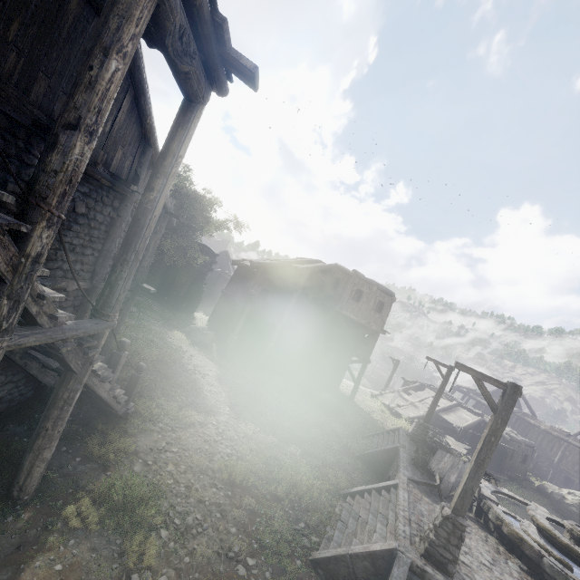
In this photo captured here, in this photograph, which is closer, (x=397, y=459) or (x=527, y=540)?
(x=527, y=540)

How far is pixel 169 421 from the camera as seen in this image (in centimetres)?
1028

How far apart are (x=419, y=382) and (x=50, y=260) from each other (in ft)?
113

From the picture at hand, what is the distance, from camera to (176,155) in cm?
574

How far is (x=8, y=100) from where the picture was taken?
454 centimetres

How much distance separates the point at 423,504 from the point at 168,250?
21.4 meters

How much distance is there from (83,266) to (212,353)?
41.7 ft

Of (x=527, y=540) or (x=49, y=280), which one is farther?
(x=527, y=540)

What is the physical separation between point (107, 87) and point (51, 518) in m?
7.51

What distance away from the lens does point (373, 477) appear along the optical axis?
13500mm

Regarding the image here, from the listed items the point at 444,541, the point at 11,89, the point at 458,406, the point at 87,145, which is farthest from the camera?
the point at 458,406

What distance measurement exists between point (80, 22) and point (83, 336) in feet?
18.4

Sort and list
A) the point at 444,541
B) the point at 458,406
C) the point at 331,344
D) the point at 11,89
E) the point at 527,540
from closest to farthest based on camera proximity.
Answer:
the point at 11,89, the point at 444,541, the point at 527,540, the point at 331,344, the point at 458,406

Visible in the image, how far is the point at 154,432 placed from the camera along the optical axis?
9.37m

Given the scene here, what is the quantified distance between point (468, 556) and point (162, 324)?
18.5 meters

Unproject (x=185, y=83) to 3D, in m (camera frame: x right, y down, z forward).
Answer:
(-1.85, -3.64, 5.12)

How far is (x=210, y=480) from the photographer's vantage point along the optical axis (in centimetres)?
848

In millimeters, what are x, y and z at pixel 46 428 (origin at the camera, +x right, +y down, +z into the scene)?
(-4677, 2656, 5574)

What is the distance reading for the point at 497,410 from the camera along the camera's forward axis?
7.32 m

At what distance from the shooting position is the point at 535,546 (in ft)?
28.7

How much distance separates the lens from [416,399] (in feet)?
96.9

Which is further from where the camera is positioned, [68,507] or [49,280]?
[49,280]

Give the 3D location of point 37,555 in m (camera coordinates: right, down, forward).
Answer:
(-4.30, 4.53, 4.94)
